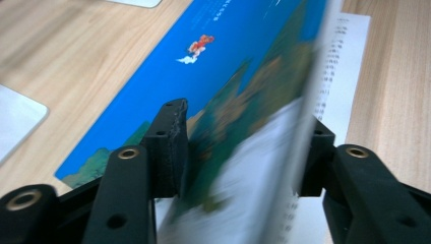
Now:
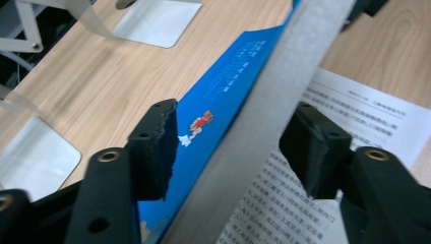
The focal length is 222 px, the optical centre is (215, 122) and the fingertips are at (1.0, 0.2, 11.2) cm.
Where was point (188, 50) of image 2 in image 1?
[173, 10]
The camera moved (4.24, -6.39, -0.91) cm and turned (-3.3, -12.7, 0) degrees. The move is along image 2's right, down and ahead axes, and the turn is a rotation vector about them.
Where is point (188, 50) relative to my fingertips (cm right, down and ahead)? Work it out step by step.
Same point in image 1: (173, 10)
Lens distortion: small
With the camera's turn undone = (173, 10) rotated by (3.3, 12.7, 0) degrees = (222, -4)
Parallax in y = -4 − 50 = -54 px
Pixels from centre = -4 − 122 = -126 px
Depth = (focal length × move down − pixels from centre × move ahead) ÷ parallax = (222 × (-6.39) − (-126) × (-0.91)) ÷ (-54) = (-1418.58 − 114.66) ÷ (-54) = -1533.24 ÷ (-54) = 28.4 cm
Right of the camera = (x − centre x) × depth ÷ focal length = (188 − 215) × 28.4 ÷ 222 = -3.5 cm
Down from the camera = (y − centre y) × depth ÷ focal length = (50 − 122) × 28.4 ÷ 222 = -9.2 cm
From the fingertips = (right, down, depth) − fingertips = (-3.5, -9.2, 28.4) − (1.0, 0.2, 11.2) = (-4.5, -9.4, 17.2) cm
Would closing now pinch that exact spot? no
